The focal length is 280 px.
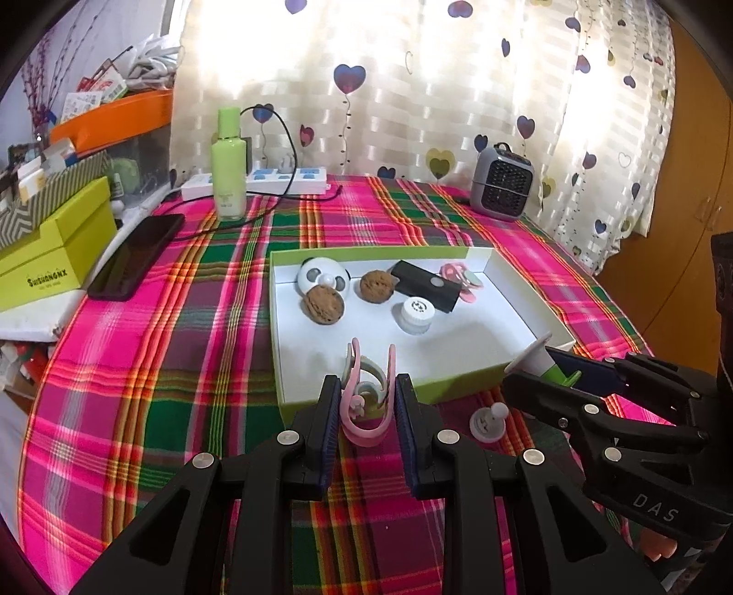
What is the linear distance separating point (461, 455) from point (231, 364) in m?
0.17

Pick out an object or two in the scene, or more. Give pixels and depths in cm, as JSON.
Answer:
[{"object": "phone", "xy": [137, 256], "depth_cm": 24.0}, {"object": "pink clip", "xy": [367, 437], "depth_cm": 10.8}, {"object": "tray", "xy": [518, 298], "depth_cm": 26.5}, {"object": "walnuts", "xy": [323, 305], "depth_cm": 20.6}]

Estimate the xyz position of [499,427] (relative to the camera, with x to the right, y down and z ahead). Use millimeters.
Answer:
(87, 76, 159)

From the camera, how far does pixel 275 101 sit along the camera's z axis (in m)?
0.43

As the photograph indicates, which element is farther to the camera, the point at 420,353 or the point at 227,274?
the point at 227,274

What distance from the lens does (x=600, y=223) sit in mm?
672

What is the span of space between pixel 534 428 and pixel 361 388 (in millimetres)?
153

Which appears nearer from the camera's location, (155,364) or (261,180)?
(155,364)

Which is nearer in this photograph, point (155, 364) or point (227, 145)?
point (155, 364)

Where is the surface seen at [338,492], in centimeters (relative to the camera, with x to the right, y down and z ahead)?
(-1.5, 10.1, 13.4)

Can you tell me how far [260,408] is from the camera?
0.16m

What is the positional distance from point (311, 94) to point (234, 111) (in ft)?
0.85

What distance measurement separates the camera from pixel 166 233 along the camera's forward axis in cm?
27.5

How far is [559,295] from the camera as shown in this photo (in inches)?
12.42

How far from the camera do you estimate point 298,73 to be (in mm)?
396

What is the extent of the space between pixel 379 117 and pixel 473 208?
267 millimetres

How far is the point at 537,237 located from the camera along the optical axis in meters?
0.46

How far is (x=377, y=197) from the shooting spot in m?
0.45
